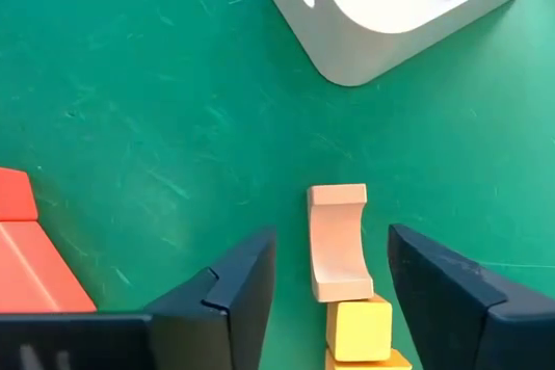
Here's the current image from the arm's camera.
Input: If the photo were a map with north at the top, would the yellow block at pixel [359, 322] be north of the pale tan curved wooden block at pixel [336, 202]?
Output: no
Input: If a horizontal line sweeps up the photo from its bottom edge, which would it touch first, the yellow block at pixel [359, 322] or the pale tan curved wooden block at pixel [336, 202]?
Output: the yellow block
